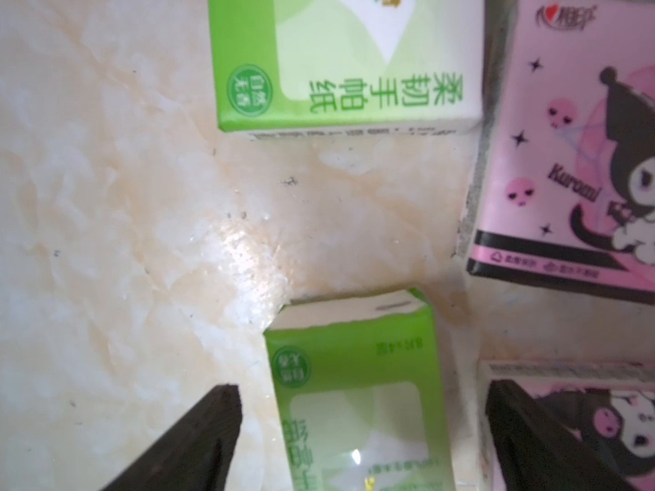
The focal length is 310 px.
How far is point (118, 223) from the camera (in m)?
0.117
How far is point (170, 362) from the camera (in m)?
0.124
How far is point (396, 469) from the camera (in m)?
0.093
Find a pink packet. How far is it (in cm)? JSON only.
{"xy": [627, 427], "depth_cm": 9.3}
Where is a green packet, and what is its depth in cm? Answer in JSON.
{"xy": [359, 418], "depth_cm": 9.1}
